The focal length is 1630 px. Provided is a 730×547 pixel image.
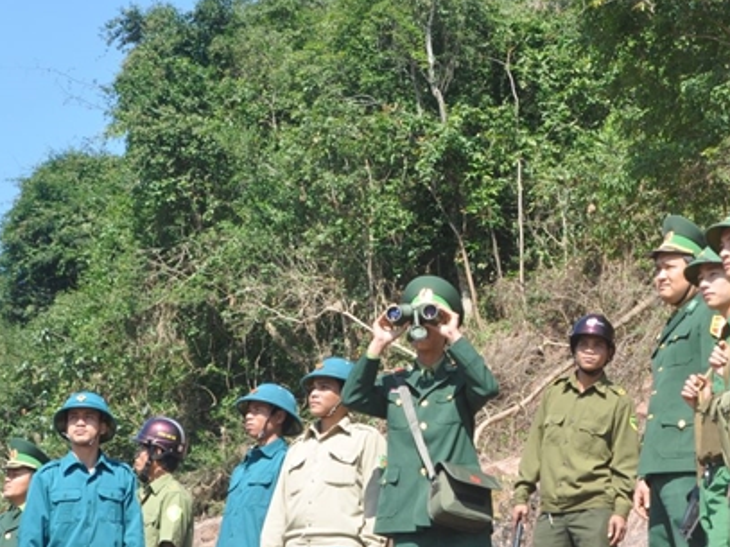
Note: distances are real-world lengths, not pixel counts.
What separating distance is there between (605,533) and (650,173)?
7.95 meters

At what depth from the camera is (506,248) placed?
75.6 ft

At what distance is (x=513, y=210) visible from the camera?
74.1ft

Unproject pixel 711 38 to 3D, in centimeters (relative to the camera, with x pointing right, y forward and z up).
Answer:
(335, 1569, 228)

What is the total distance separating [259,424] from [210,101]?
15.5m

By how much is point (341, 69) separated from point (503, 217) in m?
3.41

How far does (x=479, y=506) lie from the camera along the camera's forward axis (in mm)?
7181

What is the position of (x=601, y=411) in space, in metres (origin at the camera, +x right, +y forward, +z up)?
(1.30, 8.91, -0.76)

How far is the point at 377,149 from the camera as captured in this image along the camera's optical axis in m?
22.3

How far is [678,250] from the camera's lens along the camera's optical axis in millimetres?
8272

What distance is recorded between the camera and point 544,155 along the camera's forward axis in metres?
22.4

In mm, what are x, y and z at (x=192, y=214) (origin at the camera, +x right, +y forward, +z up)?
(-2407, 23182, 828)

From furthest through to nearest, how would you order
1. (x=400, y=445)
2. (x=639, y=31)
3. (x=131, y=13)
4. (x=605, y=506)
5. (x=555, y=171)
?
(x=131, y=13) > (x=555, y=171) > (x=639, y=31) > (x=605, y=506) > (x=400, y=445)

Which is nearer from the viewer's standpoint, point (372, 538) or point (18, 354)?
point (372, 538)

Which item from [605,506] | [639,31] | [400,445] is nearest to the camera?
[400,445]

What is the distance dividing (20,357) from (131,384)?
1825 mm

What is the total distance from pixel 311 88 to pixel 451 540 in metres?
17.0

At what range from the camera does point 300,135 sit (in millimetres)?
22252

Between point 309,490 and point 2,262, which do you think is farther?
point 2,262

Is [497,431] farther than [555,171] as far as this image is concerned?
No

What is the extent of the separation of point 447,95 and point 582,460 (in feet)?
49.5

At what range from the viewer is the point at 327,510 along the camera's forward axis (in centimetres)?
790

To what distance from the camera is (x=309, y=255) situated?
21950 mm
